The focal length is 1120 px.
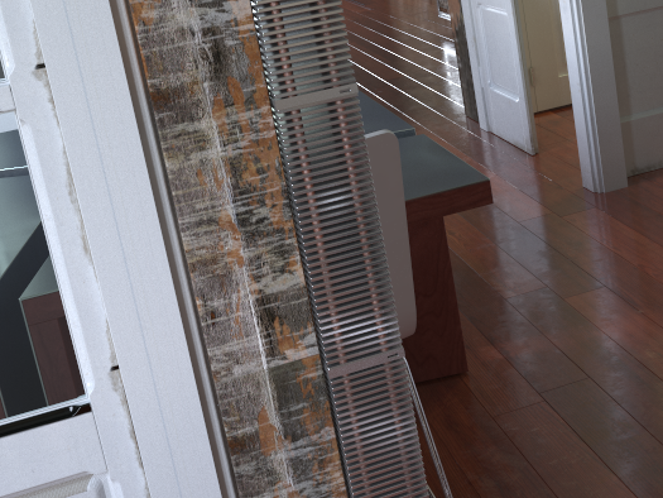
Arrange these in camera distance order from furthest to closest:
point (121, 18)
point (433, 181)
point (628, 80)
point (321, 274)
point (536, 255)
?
point (628, 80) > point (536, 255) > point (433, 181) > point (321, 274) > point (121, 18)

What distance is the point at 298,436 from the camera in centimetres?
167

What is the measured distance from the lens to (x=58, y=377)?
5.26 feet

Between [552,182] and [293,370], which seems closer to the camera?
[293,370]

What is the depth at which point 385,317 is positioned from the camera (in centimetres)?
162

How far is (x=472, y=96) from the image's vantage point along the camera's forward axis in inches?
211

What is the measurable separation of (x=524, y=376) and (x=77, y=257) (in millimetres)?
1680

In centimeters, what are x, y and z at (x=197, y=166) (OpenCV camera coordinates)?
(-18, -11, 152)

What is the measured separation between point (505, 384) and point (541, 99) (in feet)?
8.75

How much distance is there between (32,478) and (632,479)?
4.42ft

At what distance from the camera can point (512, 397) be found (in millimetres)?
2872

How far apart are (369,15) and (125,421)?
7.88 meters

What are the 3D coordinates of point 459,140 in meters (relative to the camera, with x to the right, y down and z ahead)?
(0.59, -0.50, 5.15)

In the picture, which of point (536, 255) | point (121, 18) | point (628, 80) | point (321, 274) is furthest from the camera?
point (628, 80)

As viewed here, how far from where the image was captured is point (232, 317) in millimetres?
1595

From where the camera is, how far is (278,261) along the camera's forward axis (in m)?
1.58

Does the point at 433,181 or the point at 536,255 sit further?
the point at 536,255

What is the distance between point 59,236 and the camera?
1.53 meters

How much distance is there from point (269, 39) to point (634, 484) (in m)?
1.44

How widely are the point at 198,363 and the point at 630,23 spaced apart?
295cm

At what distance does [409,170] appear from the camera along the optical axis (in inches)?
102

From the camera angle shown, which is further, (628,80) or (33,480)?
(628,80)

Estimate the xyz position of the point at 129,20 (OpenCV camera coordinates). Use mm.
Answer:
(-264, -298, 1468)
